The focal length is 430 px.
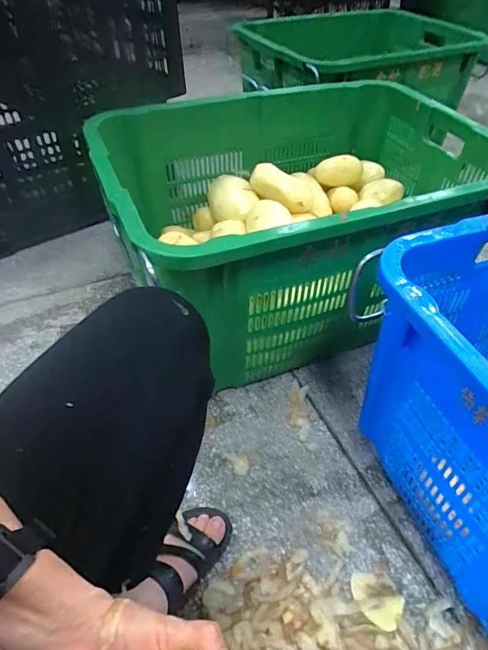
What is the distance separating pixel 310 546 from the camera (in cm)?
60.9

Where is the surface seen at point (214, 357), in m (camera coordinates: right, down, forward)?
(-0.047, 0.053, 0.689)

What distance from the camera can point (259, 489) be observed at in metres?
0.669

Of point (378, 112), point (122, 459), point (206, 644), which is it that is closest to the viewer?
point (206, 644)

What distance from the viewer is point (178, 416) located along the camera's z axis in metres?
0.393

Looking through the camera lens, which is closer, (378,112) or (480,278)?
(480,278)

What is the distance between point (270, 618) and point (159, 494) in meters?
0.280

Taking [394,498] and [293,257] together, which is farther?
[394,498]

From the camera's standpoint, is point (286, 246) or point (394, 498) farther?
point (394, 498)

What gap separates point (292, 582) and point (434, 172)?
79.8 centimetres

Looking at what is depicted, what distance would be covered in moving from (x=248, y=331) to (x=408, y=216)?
282 millimetres

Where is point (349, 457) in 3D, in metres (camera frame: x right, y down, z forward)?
(0.176, 0.221, 0.700)

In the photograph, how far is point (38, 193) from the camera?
1.069 meters

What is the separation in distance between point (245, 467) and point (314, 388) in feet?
0.653

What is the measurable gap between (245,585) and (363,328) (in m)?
0.447

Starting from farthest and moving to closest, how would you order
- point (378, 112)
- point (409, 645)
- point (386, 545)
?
point (378, 112) > point (386, 545) > point (409, 645)

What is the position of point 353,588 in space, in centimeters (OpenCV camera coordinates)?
(15.0, 36.0, 57.0)

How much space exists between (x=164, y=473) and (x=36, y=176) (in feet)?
3.027

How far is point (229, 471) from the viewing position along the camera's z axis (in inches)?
27.18

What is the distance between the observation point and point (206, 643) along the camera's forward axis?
0.284m

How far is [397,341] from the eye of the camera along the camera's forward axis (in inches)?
19.94

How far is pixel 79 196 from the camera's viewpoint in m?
1.103

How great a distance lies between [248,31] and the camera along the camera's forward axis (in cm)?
120.3
